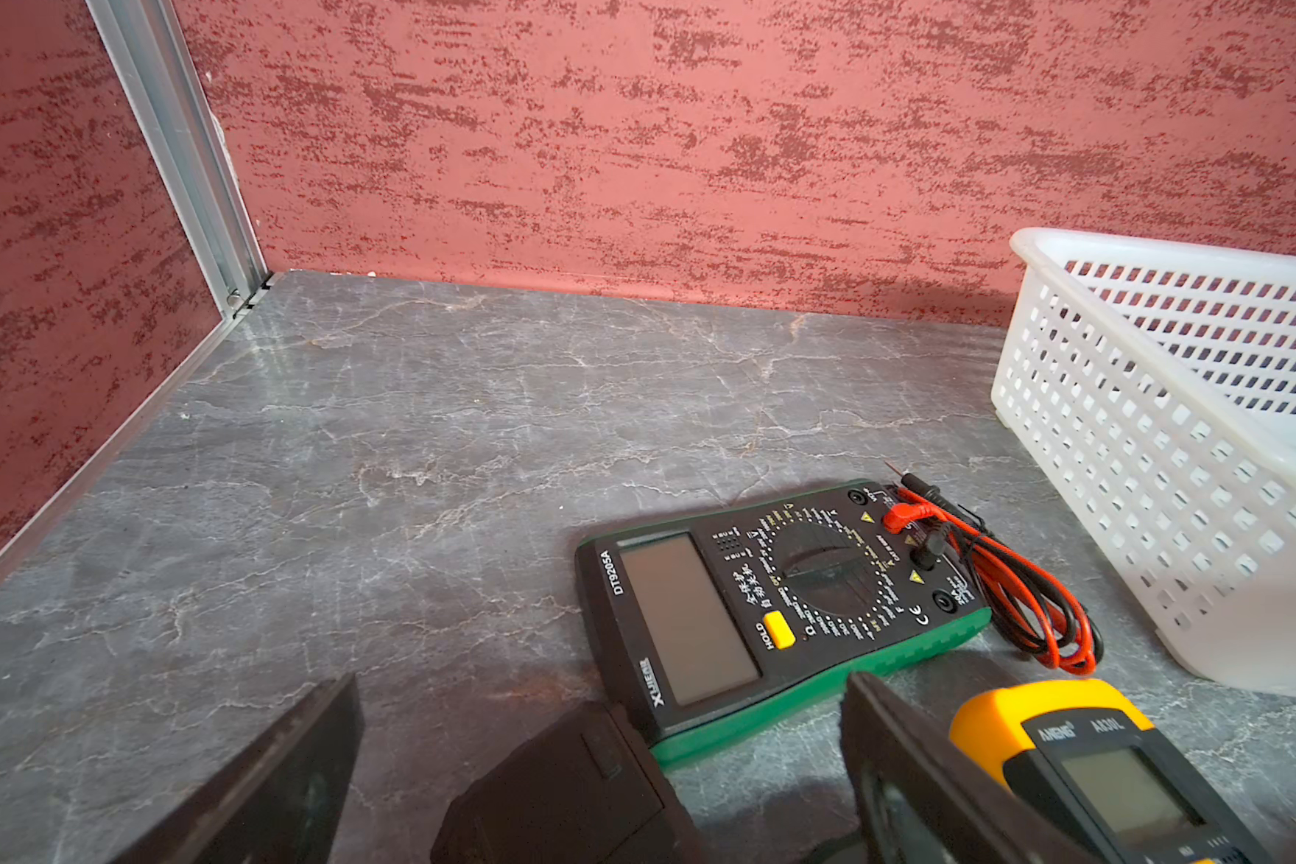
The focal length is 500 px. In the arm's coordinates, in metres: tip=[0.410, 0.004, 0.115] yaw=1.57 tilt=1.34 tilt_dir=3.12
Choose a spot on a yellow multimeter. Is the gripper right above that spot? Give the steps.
Yellow multimeter: at (1065, 742)
Spot straight below the gripper: (575, 804)
Error right in the image ≈ 0.164 m
Error up in the image ≈ 0.021 m
Image right, in the arm's axes = (cos(yaw), sin(yaw)) = (cos(1.57), sin(1.57)) = (0.001, 1.000)
Image up, in the arm's axes = (-sin(yaw), cos(yaw)) = (-1.000, 0.001)
Move = error right * image right + error up * image up = 0.164 * (0.001, 1.000) + 0.021 * (-1.000, 0.001) = (-0.021, 0.164) m
Target = tip + move = (0.410, 0.004) + (-0.021, 0.164) = (0.389, 0.168) m
Length of the move = sqrt((-0.021)^2 + 0.164^2) = 0.165 m
Lined up (within 0.02 m)? 0.165 >= 0.02, so no
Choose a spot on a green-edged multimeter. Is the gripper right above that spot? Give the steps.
Green-edged multimeter: at (735, 608)
Spot straight below the gripper: (575, 804)
Error right in the image ≈ 0.064 m
Error up in the image ≈ 0.067 m
Image right, in the arm's axes = (cos(yaw), sin(yaw)) = (cos(1.57), sin(1.57)) = (0.001, 1.000)
Image up, in the arm's axes = (-sin(yaw), cos(yaw)) = (-1.000, 0.001)
Move = error right * image right + error up * image up = 0.064 * (0.001, 1.000) + 0.067 * (-1.000, 0.001) = (-0.067, 0.064) m
Target = tip + move = (0.410, 0.004) + (-0.067, 0.064) = (0.343, 0.068) m
Length of the move = sqrt((-0.067)^2 + 0.064^2) = 0.093 m
Lined up (within 0.02 m)? 0.093 >= 0.02, so no
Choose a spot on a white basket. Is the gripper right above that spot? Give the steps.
White basket: at (1153, 364)
Spot straight below the gripper: (575, 804)
Error right in the image ≈ 0.244 m
Error up in the image ≈ 0.138 m
Image right, in the arm's axes = (cos(yaw), sin(yaw)) = (cos(1.57), sin(1.57)) = (0.001, 1.000)
Image up, in the arm's axes = (-sin(yaw), cos(yaw)) = (-1.000, 0.001)
Move = error right * image right + error up * image up = 0.244 * (0.001, 1.000) + 0.138 * (-1.000, 0.001) = (-0.138, 0.244) m
Target = tip + move = (0.410, 0.004) + (-0.138, 0.244) = (0.272, 0.248) m
Length of the move = sqrt((-0.138)^2 + 0.244^2) = 0.280 m
Lined up (within 0.02 m)? 0.280 >= 0.02, so no
